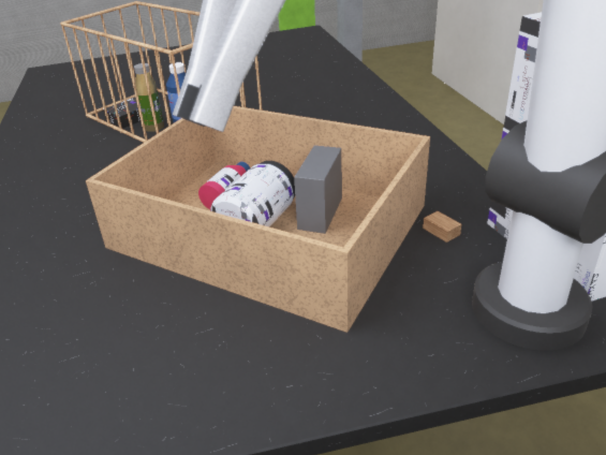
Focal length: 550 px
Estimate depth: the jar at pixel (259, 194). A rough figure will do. I'd say 787 mm.
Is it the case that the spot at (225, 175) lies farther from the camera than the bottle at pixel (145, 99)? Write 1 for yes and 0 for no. 0
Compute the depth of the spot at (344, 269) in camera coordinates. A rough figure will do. The spot at (344, 269) sits about 619 mm away.
